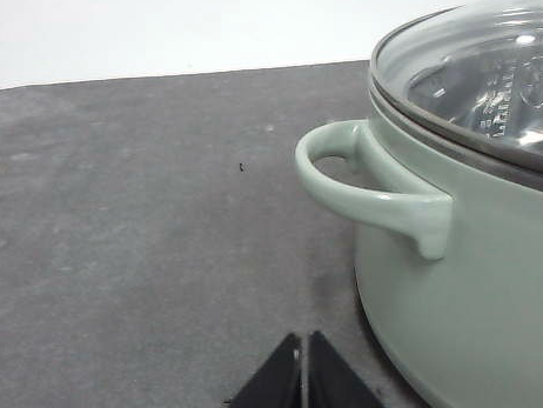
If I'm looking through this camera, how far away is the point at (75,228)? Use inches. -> 16.2
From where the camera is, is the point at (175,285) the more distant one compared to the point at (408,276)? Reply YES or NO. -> YES
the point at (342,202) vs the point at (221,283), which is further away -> point at (221,283)
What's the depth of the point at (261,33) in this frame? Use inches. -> 27.7
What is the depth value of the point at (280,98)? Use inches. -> 24.7
